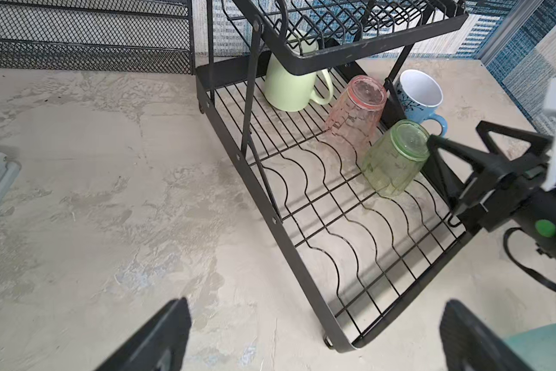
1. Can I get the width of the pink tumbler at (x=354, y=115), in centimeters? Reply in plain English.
The estimated width of the pink tumbler at (x=354, y=115) is 7.0 cm.
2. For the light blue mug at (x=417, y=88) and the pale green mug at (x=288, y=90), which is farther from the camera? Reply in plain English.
Depth comparison of the light blue mug at (x=417, y=88) and the pale green mug at (x=288, y=90): the farther is the light blue mug.
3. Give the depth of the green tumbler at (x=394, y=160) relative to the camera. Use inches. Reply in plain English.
The distance between the lens and the green tumbler at (x=394, y=160) is 16.0 in.
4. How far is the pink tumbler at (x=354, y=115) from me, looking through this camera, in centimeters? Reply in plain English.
The camera sees the pink tumbler at (x=354, y=115) at a depth of 44.3 cm.
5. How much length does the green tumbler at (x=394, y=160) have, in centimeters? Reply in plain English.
The actual length of the green tumbler at (x=394, y=160) is close to 11.5 cm.
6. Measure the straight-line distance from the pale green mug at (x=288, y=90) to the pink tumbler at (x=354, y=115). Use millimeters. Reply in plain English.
The Euclidean distance from the pale green mug at (x=288, y=90) to the pink tumbler at (x=354, y=115) measures 110 mm.
